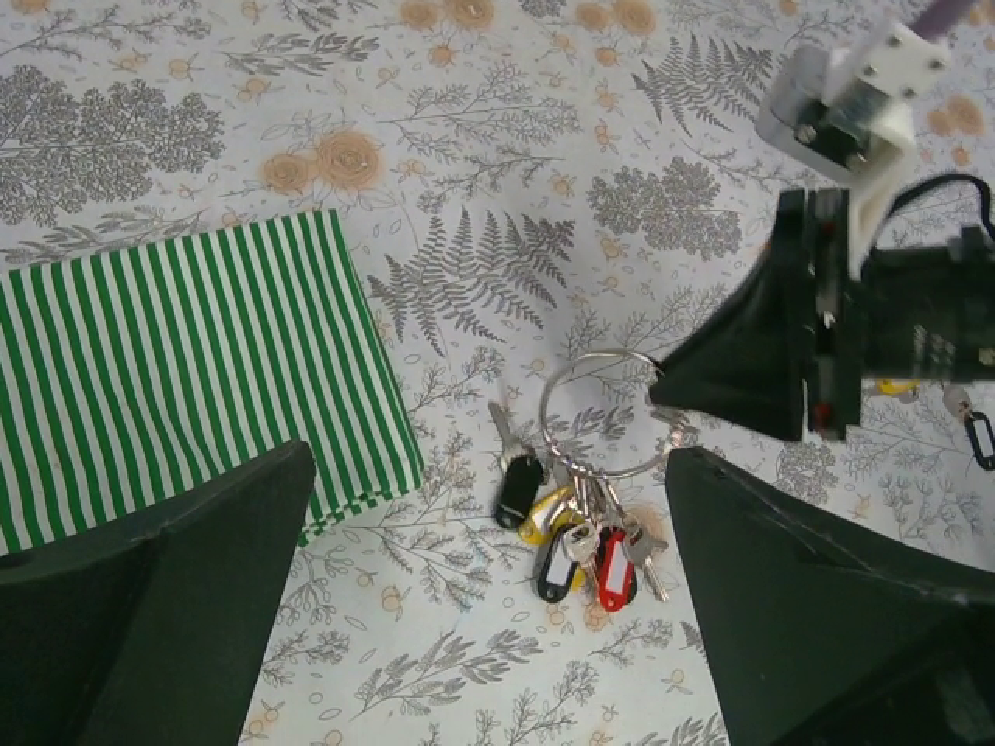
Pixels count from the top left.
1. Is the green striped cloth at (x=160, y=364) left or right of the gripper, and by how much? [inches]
Left by 7.1 inches.
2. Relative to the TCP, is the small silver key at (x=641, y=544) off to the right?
Yep.
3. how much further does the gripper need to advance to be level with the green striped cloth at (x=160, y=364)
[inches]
Around 5.3 inches.
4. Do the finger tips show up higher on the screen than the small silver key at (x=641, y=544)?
Yep.
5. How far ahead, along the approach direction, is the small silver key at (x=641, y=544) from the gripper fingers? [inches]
Around 3.4 inches.
